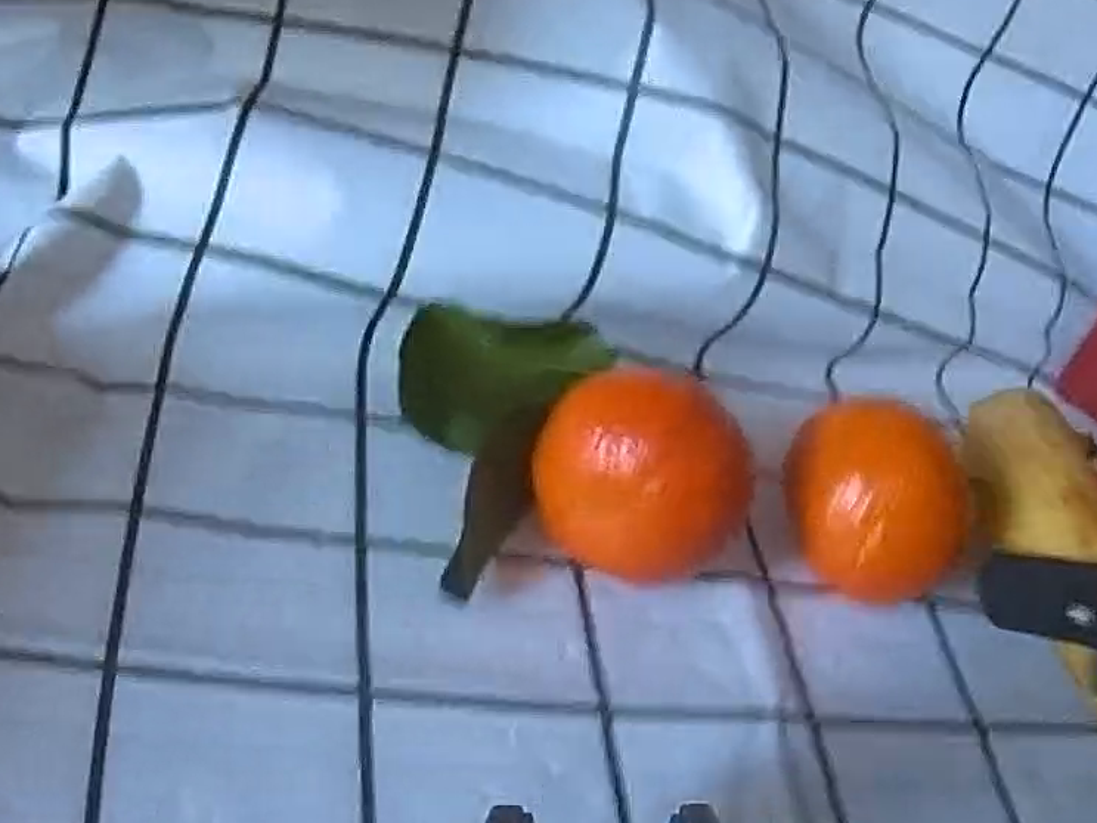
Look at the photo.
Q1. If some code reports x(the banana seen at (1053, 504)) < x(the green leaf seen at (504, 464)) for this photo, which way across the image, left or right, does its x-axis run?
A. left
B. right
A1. A. left

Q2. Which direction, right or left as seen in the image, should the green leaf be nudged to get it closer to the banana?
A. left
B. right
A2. B. right

